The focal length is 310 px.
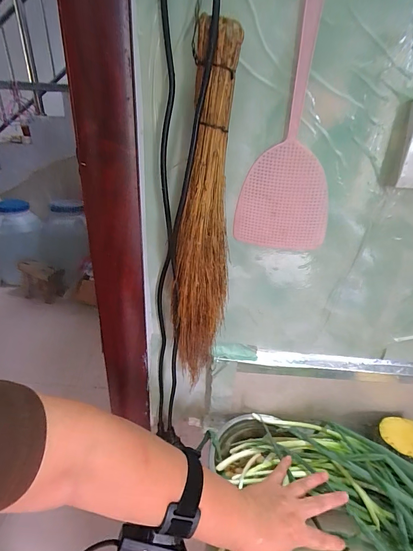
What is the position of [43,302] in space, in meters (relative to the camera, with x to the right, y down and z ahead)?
(-1.221, 0.204, 2.308)

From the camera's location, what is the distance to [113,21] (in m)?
0.301

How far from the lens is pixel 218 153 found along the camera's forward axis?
330mm

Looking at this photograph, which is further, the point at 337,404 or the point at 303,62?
the point at 337,404

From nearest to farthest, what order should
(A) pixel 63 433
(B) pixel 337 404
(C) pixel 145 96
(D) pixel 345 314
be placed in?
(A) pixel 63 433, (C) pixel 145 96, (D) pixel 345 314, (B) pixel 337 404

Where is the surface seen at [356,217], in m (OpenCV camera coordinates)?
(0.184, -0.071, 0.379)

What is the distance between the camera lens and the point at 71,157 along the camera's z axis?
7.637ft

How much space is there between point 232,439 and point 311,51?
546 mm

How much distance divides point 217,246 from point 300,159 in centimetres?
13.8

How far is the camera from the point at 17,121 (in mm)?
2042

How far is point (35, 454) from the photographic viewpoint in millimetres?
233

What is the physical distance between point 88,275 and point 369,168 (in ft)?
6.828

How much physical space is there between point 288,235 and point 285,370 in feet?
0.733

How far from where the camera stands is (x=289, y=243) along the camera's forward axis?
40.3 centimetres

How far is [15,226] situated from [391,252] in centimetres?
256.3

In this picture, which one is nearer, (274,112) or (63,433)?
(63,433)

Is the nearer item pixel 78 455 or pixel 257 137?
pixel 78 455

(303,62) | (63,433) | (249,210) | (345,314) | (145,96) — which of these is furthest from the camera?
(345,314)

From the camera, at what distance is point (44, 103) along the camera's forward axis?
220.7 centimetres

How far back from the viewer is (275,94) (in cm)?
34.5

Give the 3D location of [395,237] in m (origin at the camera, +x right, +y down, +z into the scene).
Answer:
(0.244, -0.049, 0.397)

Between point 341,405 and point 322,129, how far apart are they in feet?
1.410

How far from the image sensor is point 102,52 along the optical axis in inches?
12.65
